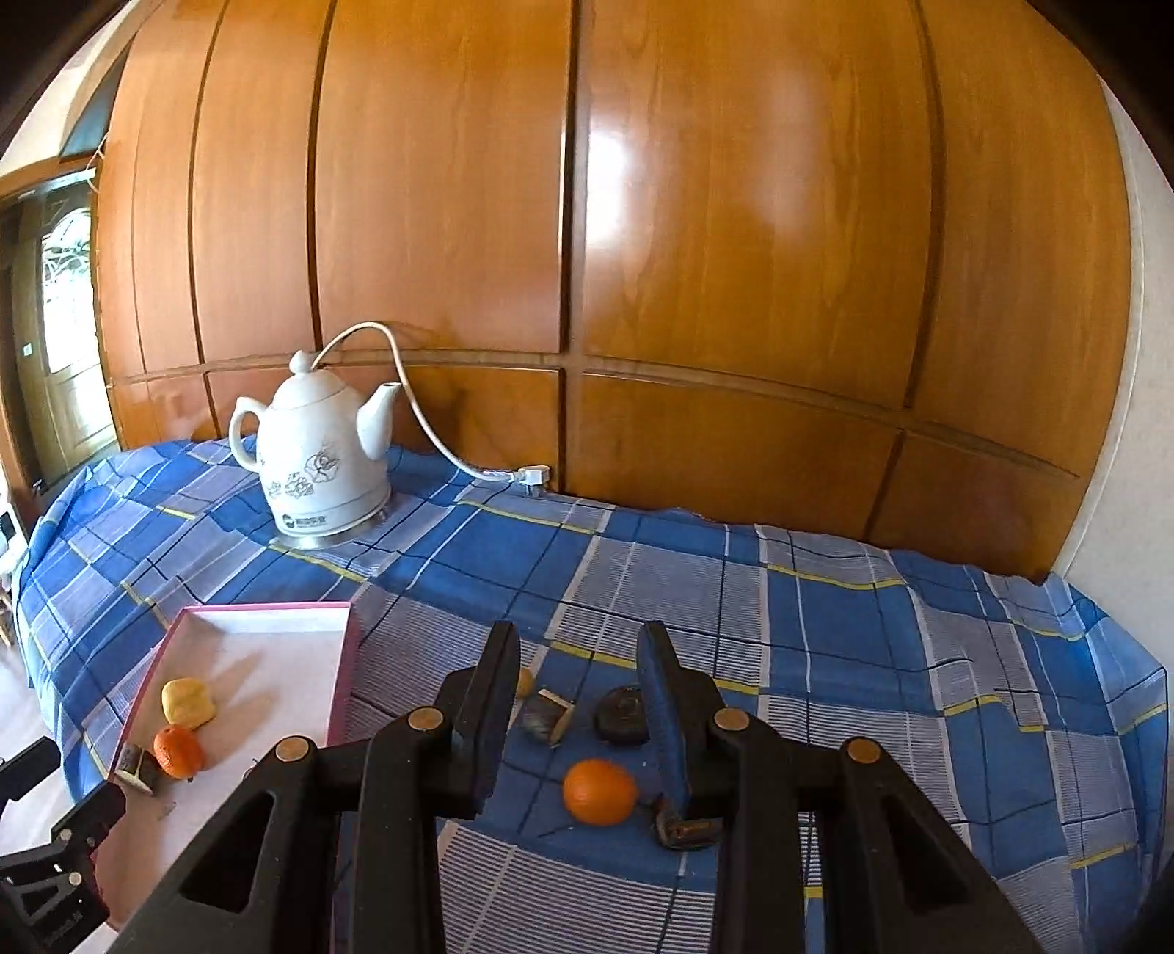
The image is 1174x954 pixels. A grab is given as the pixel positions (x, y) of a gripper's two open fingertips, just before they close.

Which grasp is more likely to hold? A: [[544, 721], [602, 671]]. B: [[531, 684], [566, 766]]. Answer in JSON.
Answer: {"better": "B", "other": "finger_hits_object"}

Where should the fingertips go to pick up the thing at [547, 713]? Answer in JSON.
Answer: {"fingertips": [[517, 710], [578, 740]]}

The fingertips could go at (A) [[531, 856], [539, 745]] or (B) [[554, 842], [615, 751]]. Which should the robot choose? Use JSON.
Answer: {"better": "B", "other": "misses"}

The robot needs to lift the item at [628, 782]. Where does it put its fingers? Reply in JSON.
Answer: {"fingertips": [[544, 788], [650, 810]]}

